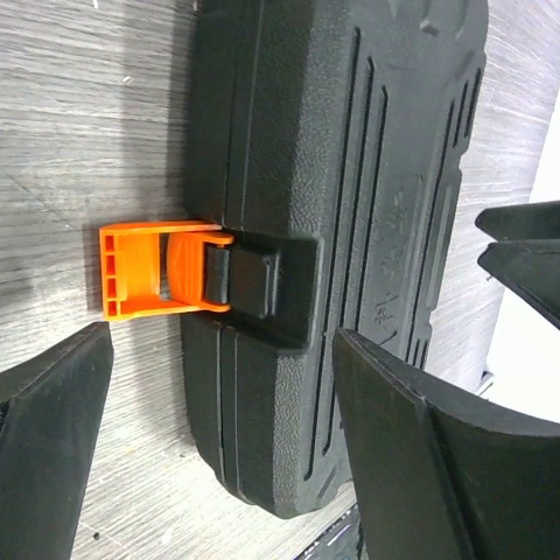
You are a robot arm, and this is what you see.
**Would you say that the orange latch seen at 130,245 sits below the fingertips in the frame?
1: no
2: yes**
1

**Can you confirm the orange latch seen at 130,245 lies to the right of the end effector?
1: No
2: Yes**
1

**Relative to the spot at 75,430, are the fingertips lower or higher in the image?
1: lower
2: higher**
2

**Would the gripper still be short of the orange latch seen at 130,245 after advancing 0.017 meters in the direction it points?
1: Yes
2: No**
1

